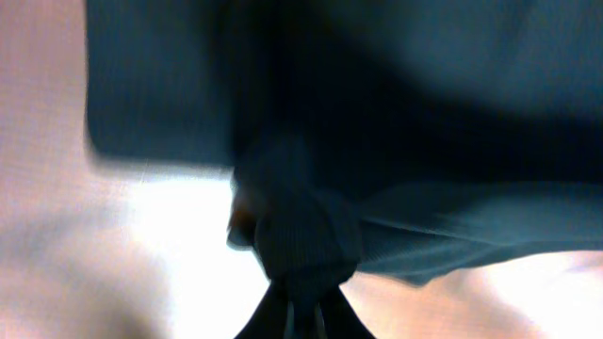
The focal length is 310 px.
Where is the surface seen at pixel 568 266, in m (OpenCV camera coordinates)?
(0.235, 0.086, 0.270)

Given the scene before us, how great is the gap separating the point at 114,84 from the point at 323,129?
0.369 feet

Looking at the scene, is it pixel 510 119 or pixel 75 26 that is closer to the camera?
pixel 75 26

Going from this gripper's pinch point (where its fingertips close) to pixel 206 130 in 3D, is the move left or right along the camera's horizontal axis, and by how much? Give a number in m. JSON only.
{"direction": "left", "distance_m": 0.053}

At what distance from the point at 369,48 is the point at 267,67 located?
0.191 ft

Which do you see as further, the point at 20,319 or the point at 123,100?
the point at 20,319

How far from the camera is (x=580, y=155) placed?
20.6 cm

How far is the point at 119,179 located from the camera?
173 millimetres

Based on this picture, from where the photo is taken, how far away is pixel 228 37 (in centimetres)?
15.6

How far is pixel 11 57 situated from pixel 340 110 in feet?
0.543

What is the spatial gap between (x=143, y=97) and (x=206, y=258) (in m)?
0.106

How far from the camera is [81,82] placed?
0.505 feet

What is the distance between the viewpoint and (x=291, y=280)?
0.080m

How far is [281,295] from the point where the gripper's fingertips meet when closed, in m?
0.025

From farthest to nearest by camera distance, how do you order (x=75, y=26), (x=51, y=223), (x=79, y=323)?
(x=79, y=323), (x=51, y=223), (x=75, y=26)

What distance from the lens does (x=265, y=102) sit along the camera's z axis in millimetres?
169

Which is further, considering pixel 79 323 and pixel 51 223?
pixel 79 323

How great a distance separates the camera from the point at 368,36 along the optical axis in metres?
0.168

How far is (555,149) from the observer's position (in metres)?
0.203

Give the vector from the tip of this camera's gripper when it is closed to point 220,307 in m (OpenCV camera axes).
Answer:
(-0.058, 0.062, 0.118)

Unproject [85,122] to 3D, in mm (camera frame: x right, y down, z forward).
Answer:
(-116, -25, 160)

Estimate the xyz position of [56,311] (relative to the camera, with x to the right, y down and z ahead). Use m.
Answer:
(-0.156, 0.089, 0.191)

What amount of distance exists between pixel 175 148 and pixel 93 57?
0.058 m

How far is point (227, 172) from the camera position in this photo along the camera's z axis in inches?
7.10

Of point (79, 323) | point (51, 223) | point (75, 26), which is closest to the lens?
point (75, 26)

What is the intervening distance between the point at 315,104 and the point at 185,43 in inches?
2.93

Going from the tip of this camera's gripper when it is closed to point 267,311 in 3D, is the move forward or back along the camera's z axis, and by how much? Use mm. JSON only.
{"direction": "back", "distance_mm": 32}
